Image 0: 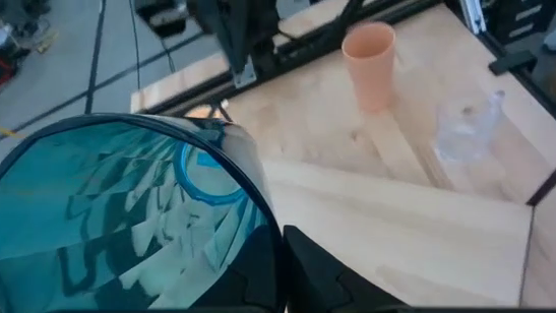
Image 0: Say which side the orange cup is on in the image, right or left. right
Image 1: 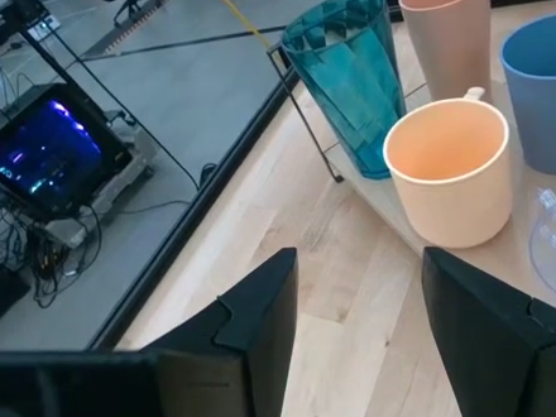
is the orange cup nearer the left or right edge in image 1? right
